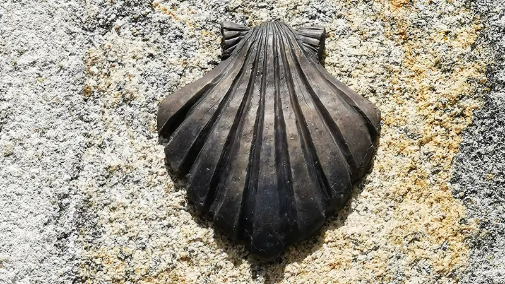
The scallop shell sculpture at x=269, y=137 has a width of 128 millimetres.
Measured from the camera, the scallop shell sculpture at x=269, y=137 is 603 millimetres away.
